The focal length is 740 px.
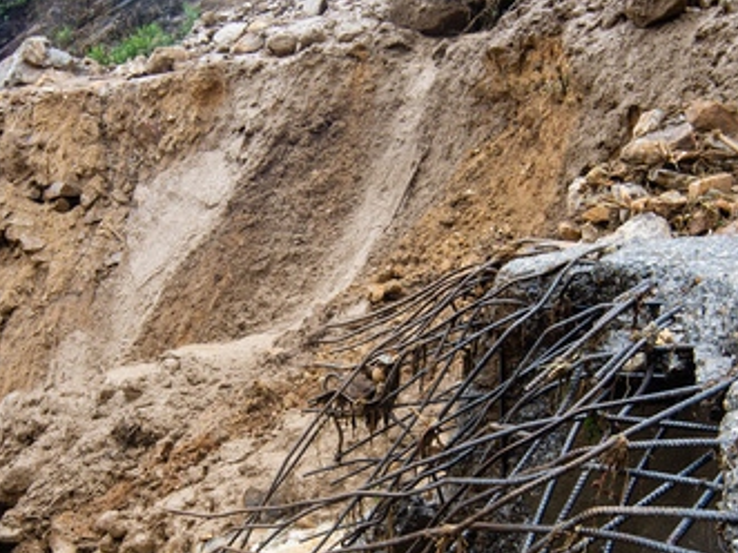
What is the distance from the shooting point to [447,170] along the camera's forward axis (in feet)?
22.0

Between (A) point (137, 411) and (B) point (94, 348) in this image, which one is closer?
(A) point (137, 411)

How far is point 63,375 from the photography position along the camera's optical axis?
22.9ft

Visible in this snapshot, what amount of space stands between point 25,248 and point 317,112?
10.6 feet

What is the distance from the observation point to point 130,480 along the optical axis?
527 centimetres

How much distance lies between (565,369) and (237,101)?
615 cm

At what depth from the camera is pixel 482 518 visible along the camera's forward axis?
1.87 meters

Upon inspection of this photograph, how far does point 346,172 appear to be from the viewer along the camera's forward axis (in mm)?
7226

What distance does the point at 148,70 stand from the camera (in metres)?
8.44

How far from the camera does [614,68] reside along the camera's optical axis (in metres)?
5.77

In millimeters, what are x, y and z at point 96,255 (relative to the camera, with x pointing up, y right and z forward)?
(172, -2705, 7410)

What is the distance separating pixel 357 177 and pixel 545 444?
5.18 meters

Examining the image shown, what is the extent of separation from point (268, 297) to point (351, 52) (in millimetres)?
2539

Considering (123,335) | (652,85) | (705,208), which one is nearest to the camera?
(705,208)

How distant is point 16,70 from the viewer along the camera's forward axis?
9670 mm

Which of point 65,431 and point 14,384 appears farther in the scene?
point 14,384

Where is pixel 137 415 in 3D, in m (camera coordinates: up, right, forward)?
(-1.09, -1.79, 5.57)

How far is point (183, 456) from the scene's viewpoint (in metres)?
5.25

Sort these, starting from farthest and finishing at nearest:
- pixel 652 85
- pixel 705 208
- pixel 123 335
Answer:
1. pixel 123 335
2. pixel 652 85
3. pixel 705 208

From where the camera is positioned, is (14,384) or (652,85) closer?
(652,85)

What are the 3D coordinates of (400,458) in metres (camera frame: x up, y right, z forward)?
(-0.66, 0.11, 2.58)

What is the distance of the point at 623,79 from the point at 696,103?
92 cm

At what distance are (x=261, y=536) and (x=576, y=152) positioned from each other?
11.9 ft
